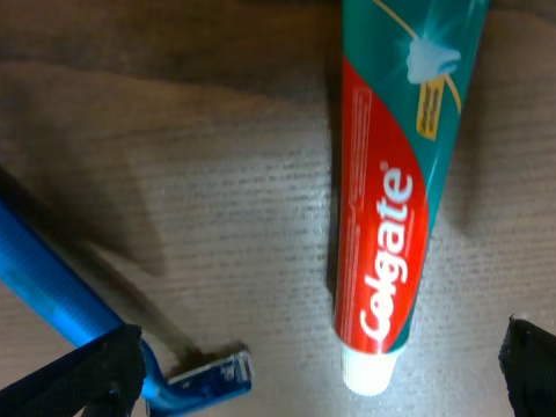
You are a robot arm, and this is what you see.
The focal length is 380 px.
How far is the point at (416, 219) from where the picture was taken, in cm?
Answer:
Approximately 7.8 centimetres
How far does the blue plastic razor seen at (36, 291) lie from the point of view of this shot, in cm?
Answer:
Approximately 9.8 centimetres
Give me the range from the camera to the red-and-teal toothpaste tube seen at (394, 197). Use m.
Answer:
Approximately 0.076 metres
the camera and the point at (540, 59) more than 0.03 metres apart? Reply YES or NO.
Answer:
YES
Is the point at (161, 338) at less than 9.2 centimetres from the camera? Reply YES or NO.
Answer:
NO
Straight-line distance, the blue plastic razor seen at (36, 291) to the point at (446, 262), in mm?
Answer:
Approximately 111 millimetres
